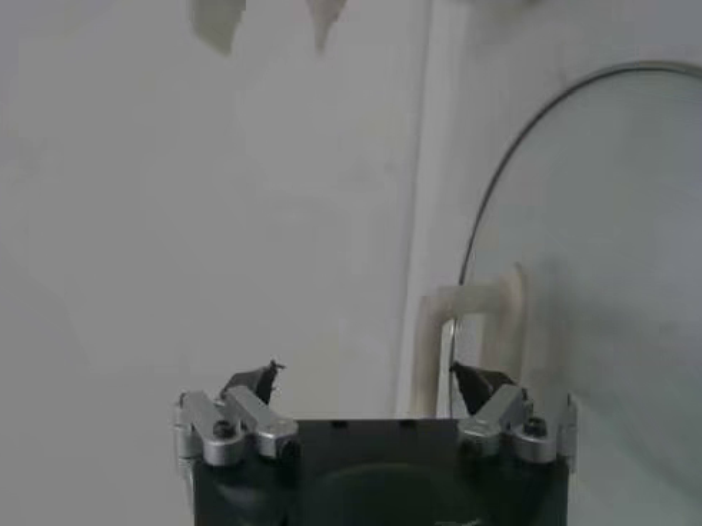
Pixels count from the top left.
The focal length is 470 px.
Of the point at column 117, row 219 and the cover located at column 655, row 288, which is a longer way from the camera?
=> The point at column 117, row 219
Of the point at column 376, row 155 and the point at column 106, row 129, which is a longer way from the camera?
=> The point at column 376, row 155
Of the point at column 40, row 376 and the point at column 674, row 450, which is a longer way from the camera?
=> The point at column 40, row 376
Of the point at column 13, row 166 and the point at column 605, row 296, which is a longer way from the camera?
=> The point at column 13, row 166
